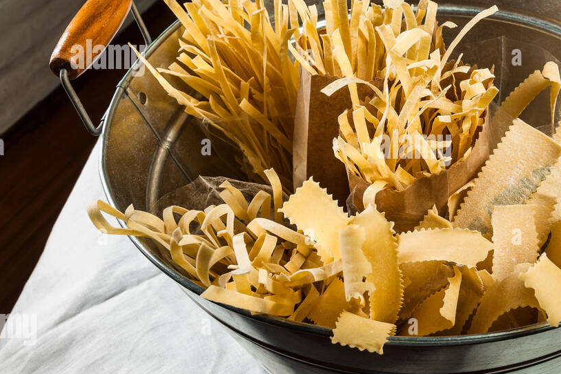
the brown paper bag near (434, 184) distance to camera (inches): 21
